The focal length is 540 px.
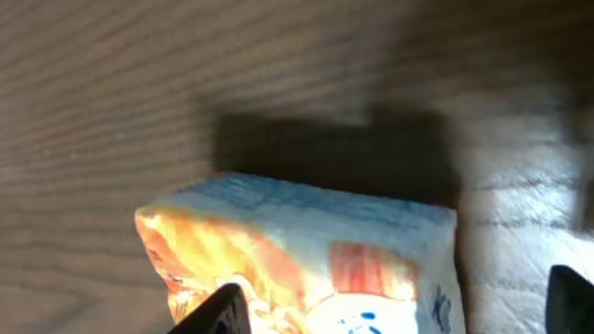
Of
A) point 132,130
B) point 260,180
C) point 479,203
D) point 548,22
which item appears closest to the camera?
point 548,22

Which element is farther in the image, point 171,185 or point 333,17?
point 171,185

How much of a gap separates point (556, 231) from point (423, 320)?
33 mm

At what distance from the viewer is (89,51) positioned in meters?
0.165

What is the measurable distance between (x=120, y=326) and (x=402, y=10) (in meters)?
0.176

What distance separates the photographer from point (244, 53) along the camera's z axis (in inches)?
5.19

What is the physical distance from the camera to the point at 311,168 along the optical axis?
0.442ft

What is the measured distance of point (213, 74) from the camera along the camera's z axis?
14.1 cm

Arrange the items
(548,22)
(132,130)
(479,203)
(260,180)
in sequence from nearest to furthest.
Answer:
1. (548,22)
2. (479,203)
3. (260,180)
4. (132,130)

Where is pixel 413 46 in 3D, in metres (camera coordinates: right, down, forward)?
(0.024, -0.024, 0.105)

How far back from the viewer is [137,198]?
0.598ft

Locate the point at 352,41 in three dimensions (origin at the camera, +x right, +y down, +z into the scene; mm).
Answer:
(12, -27, 113)

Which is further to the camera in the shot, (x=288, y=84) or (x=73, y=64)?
(x=73, y=64)

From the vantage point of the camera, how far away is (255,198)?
0.423 ft

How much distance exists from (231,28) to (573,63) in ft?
0.260

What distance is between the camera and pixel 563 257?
0.105m

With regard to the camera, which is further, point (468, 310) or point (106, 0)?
point (106, 0)

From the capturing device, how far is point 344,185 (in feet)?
0.429

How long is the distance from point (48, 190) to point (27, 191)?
1.5 cm

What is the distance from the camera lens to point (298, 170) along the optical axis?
0.138 metres

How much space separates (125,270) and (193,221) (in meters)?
0.095

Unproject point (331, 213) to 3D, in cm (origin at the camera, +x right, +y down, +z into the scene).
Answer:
(0.8, 1.0, 11.6)

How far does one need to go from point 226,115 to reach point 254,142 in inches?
0.41
